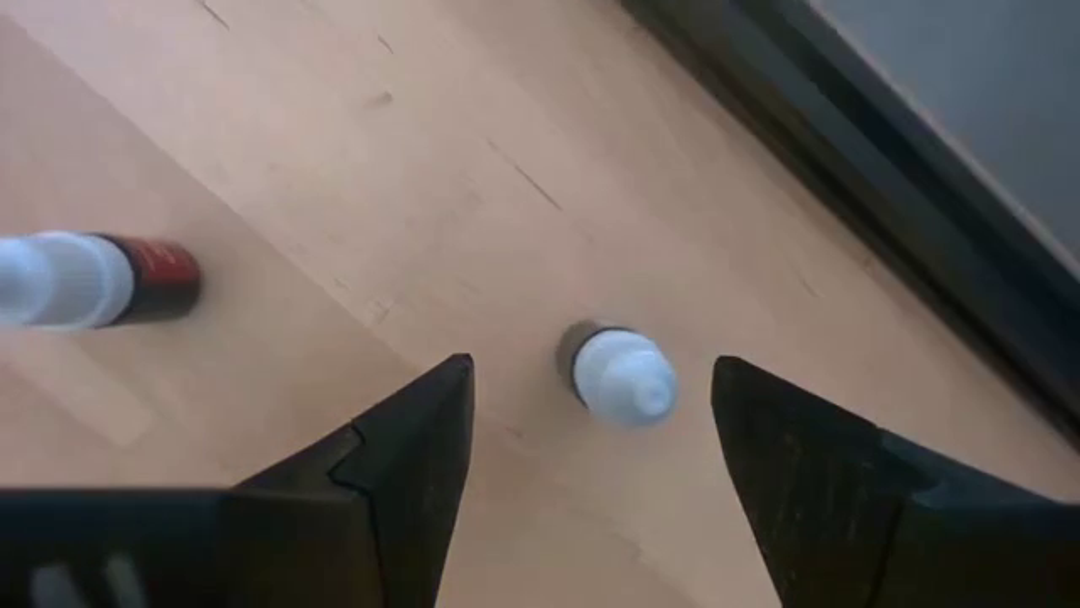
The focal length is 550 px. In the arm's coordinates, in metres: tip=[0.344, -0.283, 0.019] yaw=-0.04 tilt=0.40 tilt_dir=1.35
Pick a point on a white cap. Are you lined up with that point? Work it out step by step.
White cap: at (64, 269)
Where the gripper would land: (591, 397)
Gap right in the image ≈ -0.093 m
Gap up in the image ≈ 0.023 m
Image right, in the arm's axes = (cos(yaw), sin(yaw)) = (cos(-0.04), sin(-0.04)) = (0.999, -0.040)
Image up, in the arm's axes = (-sin(yaw), cos(yaw)) = (0.040, 0.999)
Move = gap right * image right + gap up * image up = -0.093 * (0.999, -0.040) + 0.023 * (0.040, 0.999) = (-0.092, 0.027) m
New position = tip + move = (0.344, -0.283) + (-0.092, 0.027) = (0.252, -0.256) m
Distance to move = sqrt((-0.092)^2 + 0.027^2) = 0.096 m
Lined up (within 0.02 m)? 0.096 >= 0.02, so no
